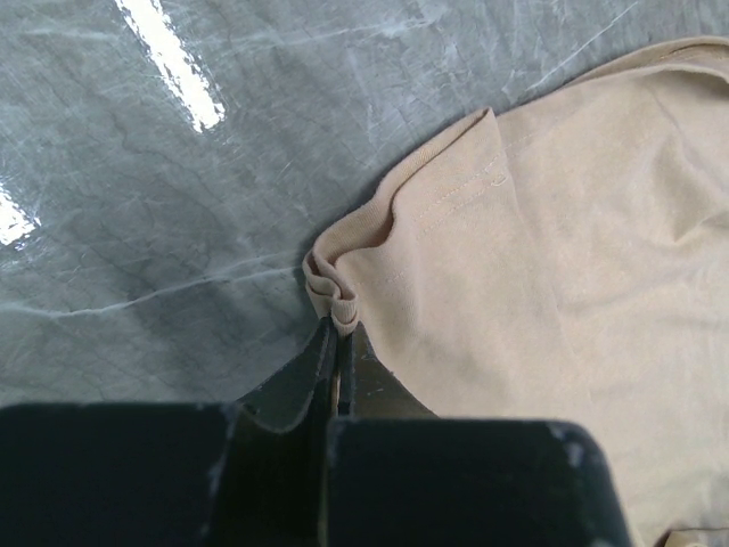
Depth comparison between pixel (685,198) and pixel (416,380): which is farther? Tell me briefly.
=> Probably pixel (685,198).
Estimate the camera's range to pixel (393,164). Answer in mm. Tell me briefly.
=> 157 millimetres or so.
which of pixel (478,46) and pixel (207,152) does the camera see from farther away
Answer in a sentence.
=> Pixel (478,46) is the more distant one.
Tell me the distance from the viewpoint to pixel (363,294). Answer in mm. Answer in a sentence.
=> I'd estimate 160 millimetres.
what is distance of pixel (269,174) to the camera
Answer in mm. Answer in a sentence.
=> The depth is 137 millimetres.
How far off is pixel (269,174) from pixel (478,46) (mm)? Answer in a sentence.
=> It comes to 90 millimetres.
